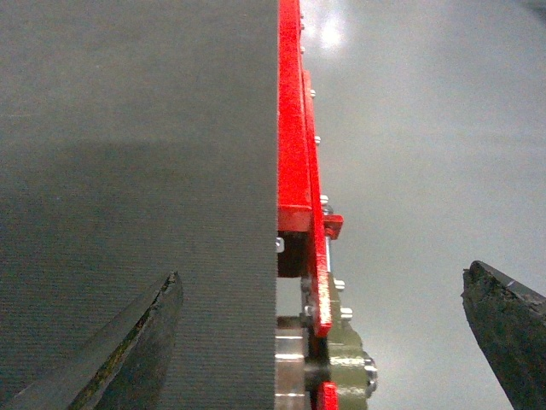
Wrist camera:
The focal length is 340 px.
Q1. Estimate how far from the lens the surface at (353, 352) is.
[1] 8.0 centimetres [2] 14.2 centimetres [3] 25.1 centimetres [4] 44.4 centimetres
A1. 3

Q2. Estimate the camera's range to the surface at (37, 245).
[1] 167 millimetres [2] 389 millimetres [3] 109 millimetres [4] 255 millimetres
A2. 4

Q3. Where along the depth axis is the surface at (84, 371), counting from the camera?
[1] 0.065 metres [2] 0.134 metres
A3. 1

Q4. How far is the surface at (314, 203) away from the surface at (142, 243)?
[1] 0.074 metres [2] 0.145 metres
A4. 2

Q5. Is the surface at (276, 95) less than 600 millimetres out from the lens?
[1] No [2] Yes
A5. 2

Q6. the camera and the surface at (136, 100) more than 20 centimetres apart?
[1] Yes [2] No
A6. 1

